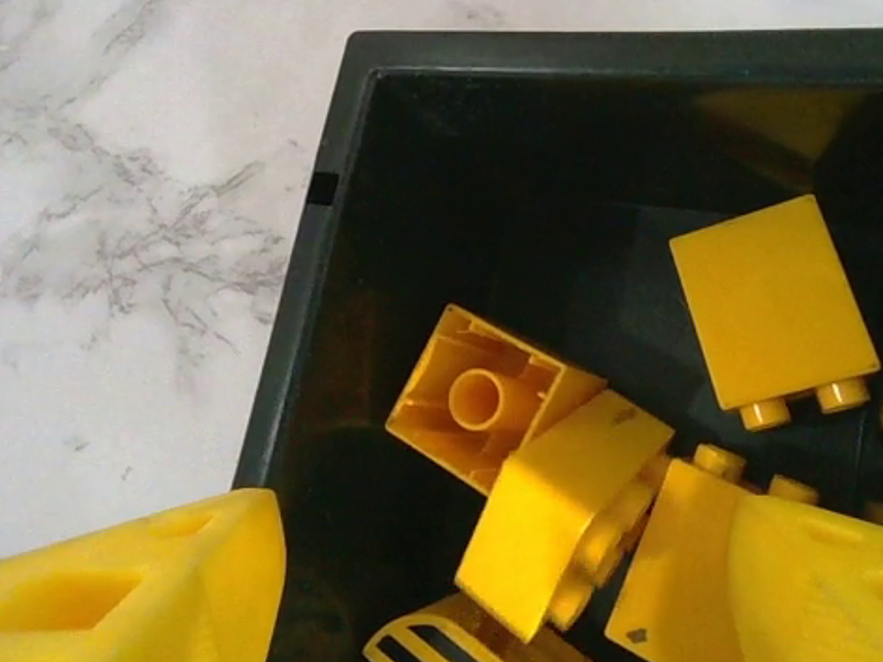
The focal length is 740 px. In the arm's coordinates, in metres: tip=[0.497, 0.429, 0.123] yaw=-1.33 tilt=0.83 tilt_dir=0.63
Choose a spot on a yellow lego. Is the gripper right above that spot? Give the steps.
Yellow lego: at (782, 333)
Where the gripper would land: (609, 519)
Offset right in the image ≈ 0.033 m
Offset up in the image ≈ 0.035 m
Image right, in the arm's axes = (cos(yaw), sin(yaw)) = (cos(-1.33), sin(-1.33)) = (0.238, -0.971)
Image up, in the arm's axes = (-sin(yaw), cos(yaw)) = (0.971, 0.238)
Move = offset right × image right + offset up × image up = 0.033 × (0.238, -0.971) + 0.035 × (0.971, 0.238) = (0.042, -0.024) m
Goal = tip + move = (0.497, 0.429) + (0.042, -0.024) = (0.539, 0.405) m
Distance to move = √(0.042² + (-0.024)²) = 0.048 m
Lined up (within 0.02 m)? 0.048 ≥ 0.02, so no
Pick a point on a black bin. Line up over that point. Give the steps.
Black bin: at (507, 176)
Where the gripper would land: (609, 519)
Offset right in the image ≈ -0.030 m
Offset up in the image ≈ 0.085 m
Image right, in the arm's axes = (cos(yaw), sin(yaw)) = (cos(-1.33), sin(-1.33)) = (0.238, -0.971)
Image up, in the arm's axes = (-sin(yaw), cos(yaw)) = (0.971, 0.238)
Move = offset right × image right + offset up × image up = -0.030 × (0.238, -0.971) + 0.085 × (0.971, 0.238) = (0.075, 0.049) m
Goal = tip + move = (0.497, 0.429) + (0.075, 0.049) = (0.572, 0.478) m
Distance to move = √(0.075² + 0.049²) = 0.090 m
Lined up already (within 0.02 m)? 0.090 ≥ 0.02, so no
